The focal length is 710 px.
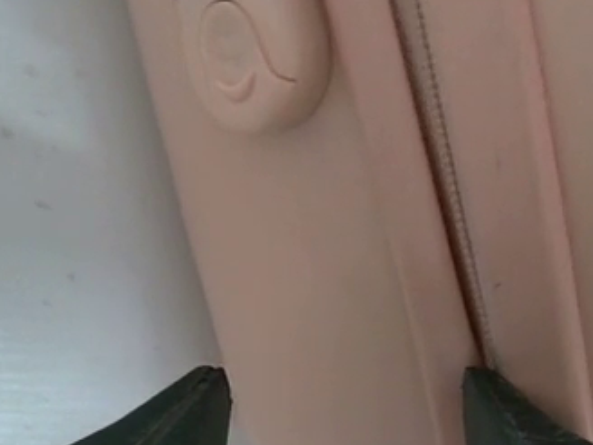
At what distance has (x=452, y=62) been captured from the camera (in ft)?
0.42

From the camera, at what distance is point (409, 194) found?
0.462 ft

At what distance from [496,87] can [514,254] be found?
0.100ft

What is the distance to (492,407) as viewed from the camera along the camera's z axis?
11.4 cm

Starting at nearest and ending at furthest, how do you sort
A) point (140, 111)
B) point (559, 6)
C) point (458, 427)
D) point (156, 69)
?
point (559, 6), point (458, 427), point (156, 69), point (140, 111)

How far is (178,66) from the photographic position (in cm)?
17.3

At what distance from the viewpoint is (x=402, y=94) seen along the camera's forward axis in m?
0.14

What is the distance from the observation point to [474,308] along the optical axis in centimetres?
13.8

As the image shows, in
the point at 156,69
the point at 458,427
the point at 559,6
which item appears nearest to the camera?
the point at 559,6

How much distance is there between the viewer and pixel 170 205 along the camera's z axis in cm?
22.7

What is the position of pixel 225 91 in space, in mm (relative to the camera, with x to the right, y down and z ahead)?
(-14, -27, 153)

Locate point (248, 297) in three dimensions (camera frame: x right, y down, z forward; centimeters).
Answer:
(-1.2, 1.9, 17.9)

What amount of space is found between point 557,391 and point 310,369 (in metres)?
0.06

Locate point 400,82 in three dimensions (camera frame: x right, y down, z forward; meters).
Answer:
(0.020, -0.026, 0.137)

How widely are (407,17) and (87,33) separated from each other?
0.12 metres

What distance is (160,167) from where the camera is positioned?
22.6 centimetres

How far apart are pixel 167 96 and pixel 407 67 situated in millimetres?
69

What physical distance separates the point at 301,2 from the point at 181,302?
11.4cm

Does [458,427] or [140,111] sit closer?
[458,427]

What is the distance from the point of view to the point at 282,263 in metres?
0.17

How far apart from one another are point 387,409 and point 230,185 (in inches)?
2.53

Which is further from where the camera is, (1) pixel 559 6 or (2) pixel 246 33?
(2) pixel 246 33

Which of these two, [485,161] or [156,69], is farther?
[156,69]
